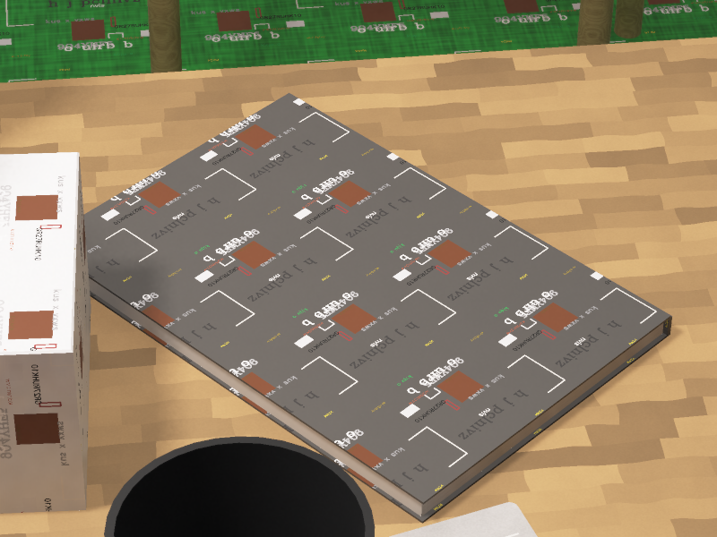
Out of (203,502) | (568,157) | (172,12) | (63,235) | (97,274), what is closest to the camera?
(203,502)

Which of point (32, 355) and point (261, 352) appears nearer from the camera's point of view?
point (32, 355)

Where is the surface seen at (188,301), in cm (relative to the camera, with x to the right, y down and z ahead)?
(-6.7, 1.3, 97.9)

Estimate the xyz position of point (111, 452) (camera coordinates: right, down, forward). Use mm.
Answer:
(-92, 69, 929)

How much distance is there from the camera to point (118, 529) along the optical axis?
77.2cm

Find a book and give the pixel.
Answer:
(362, 302)

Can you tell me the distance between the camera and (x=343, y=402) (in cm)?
93.6

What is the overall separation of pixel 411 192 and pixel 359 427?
14.3 cm

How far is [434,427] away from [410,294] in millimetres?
76

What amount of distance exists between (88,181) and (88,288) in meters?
0.092

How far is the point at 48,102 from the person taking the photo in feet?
3.601

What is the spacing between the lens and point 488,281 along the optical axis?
39.00 inches

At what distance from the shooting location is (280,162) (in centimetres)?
104.9

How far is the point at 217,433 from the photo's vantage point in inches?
36.90

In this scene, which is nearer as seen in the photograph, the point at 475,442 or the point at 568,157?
the point at 475,442

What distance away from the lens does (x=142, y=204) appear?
3.365 feet

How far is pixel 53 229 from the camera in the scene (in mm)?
905

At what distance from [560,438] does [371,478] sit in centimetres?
7.6
